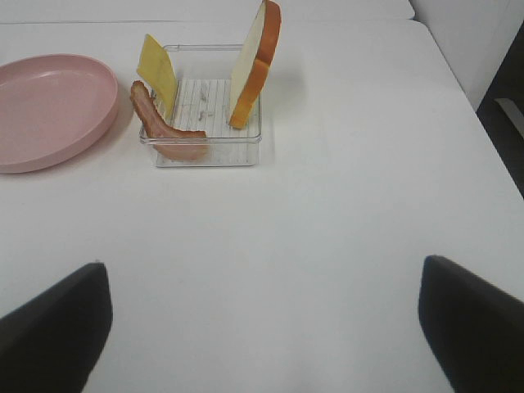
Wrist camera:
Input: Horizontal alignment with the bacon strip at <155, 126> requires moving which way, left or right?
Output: Left
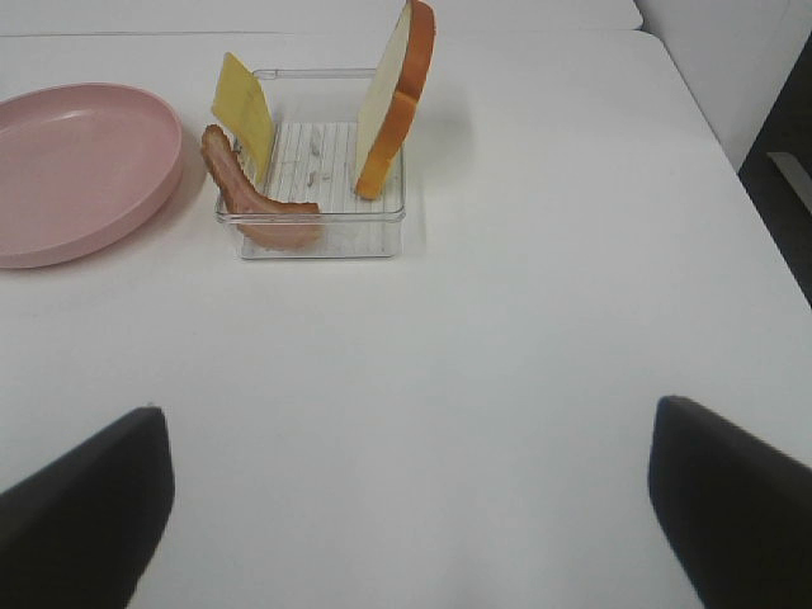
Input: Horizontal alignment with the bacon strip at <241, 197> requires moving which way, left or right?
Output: Left
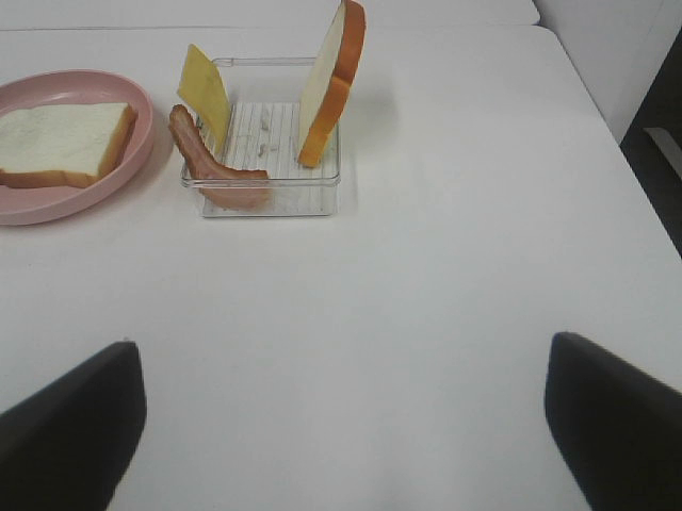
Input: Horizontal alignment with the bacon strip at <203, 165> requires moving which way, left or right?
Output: Left
